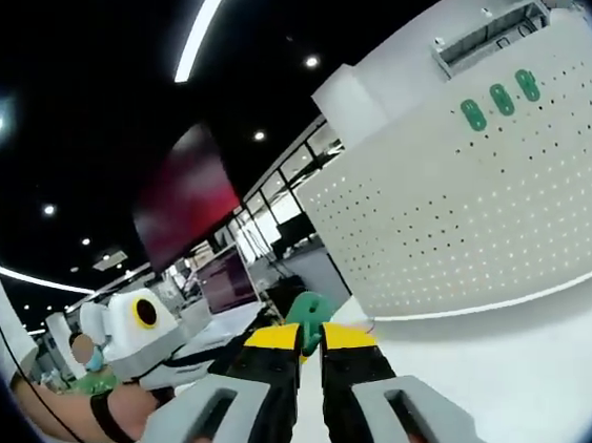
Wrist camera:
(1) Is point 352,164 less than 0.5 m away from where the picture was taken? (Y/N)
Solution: Y
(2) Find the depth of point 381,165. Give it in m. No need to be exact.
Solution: about 0.3 m
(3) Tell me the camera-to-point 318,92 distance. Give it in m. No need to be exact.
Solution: about 2.7 m
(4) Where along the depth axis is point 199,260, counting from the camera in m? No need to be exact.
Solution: about 5.4 m
